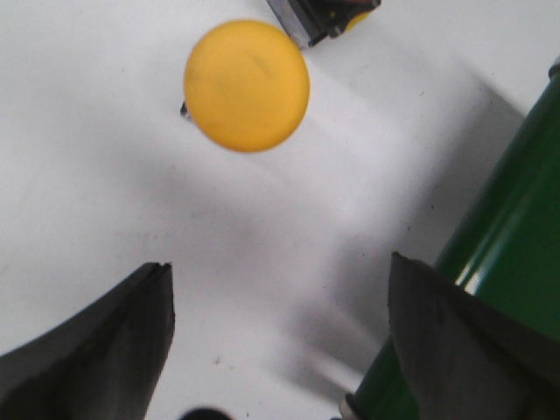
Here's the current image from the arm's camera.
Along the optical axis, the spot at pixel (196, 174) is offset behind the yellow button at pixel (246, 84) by 0.075 metres.
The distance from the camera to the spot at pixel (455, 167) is 0.227 metres.
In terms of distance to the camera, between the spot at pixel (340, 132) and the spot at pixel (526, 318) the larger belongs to the spot at pixel (340, 132).
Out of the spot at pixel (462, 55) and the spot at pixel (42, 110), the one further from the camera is the spot at pixel (462, 55).
